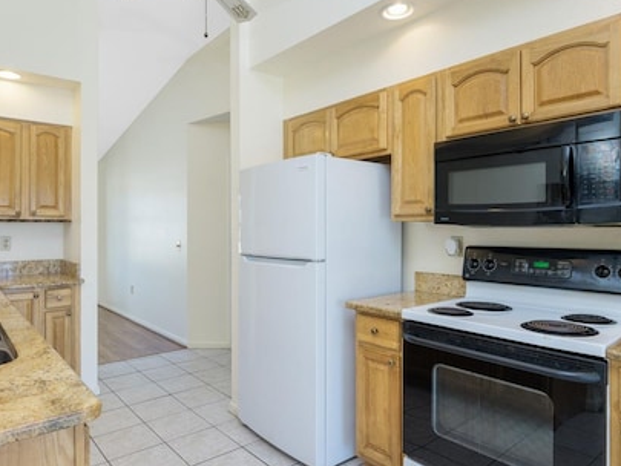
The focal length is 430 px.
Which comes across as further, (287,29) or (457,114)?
(287,29)

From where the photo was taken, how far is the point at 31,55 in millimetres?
2939

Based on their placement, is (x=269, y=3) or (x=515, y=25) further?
(x=269, y=3)

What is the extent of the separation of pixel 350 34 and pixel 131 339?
403 cm

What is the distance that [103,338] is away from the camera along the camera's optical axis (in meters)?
4.90

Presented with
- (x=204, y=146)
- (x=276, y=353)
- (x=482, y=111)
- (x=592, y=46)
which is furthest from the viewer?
(x=204, y=146)

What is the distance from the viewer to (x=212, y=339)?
4.61 meters

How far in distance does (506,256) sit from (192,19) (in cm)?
327

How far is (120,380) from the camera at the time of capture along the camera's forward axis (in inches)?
141

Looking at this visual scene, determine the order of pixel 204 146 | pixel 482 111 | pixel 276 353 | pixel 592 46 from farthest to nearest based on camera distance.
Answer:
pixel 204 146 → pixel 276 353 → pixel 482 111 → pixel 592 46

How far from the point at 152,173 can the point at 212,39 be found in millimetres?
1887

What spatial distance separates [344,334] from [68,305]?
211cm

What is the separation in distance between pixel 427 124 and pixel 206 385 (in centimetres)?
264

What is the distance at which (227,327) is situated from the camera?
470 centimetres

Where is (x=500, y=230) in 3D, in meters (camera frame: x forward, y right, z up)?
(2.29, 0.96, 0.01)

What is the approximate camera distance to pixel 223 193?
15.5 ft

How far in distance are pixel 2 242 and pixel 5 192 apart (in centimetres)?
46

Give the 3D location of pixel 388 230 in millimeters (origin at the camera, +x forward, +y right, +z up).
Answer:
(2628, 456, 14)

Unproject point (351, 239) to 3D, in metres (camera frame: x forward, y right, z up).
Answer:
(2.42, 0.22, -0.04)

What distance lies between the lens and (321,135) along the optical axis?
112 inches

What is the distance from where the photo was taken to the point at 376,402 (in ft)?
7.28

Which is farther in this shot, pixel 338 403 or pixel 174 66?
pixel 174 66

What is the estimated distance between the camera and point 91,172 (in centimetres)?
325
